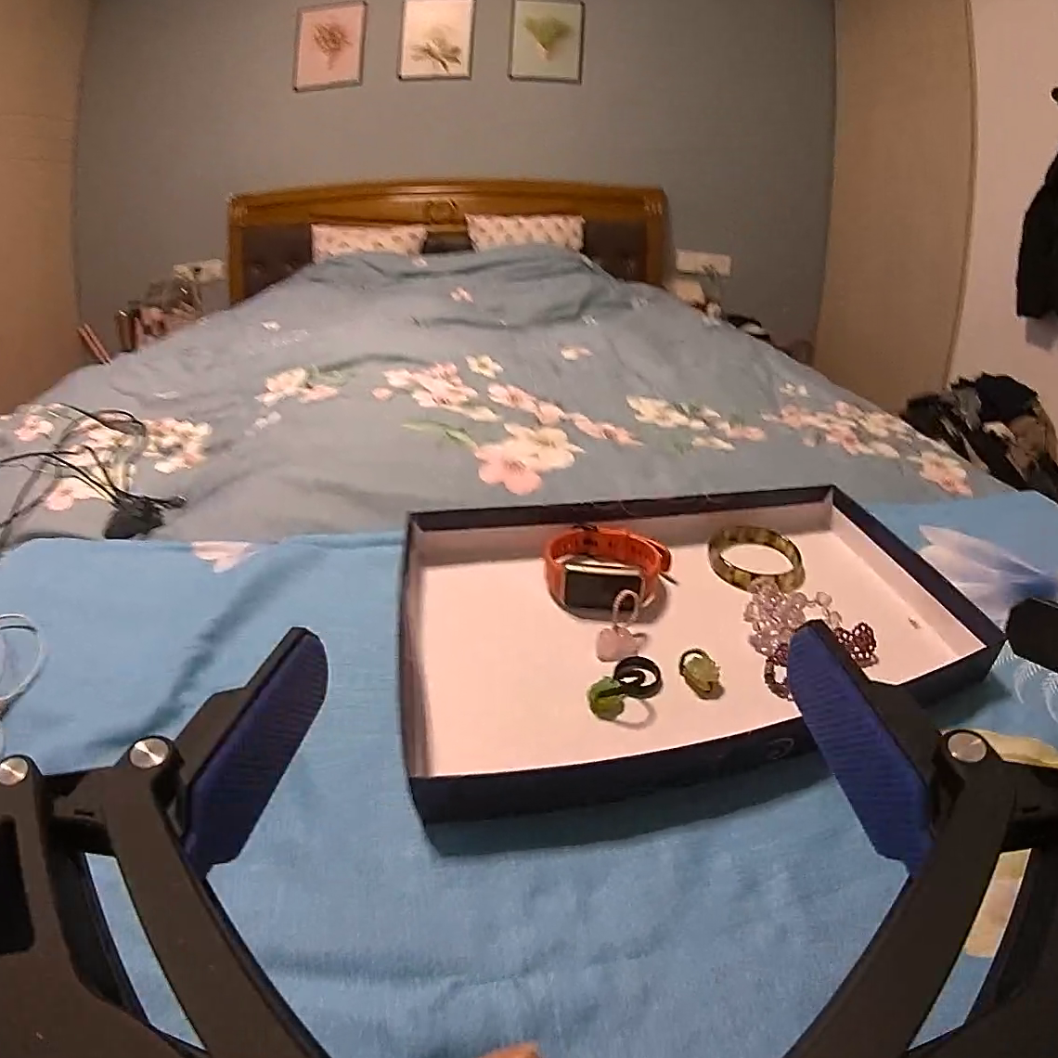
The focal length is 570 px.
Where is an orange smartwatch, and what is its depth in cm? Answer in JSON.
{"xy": [578, 570], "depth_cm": 29.4}
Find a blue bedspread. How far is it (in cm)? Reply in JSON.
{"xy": [681, 930], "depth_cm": 14.1}
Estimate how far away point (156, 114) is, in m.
1.693
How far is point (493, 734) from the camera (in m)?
0.223
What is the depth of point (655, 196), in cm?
218.2
